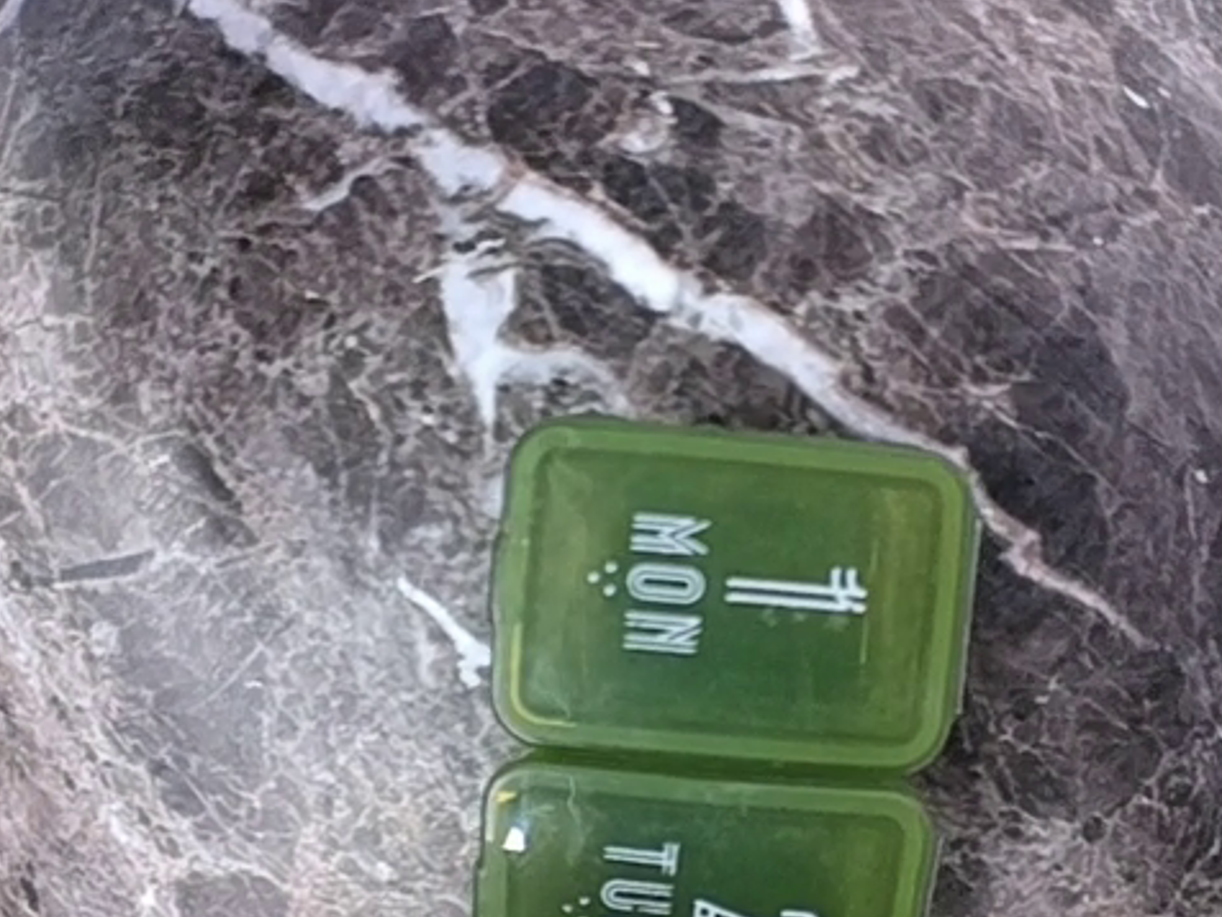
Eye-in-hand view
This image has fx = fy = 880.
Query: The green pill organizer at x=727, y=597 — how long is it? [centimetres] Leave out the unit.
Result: 4.1
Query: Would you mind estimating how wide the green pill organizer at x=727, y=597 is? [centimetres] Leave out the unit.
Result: 2.7
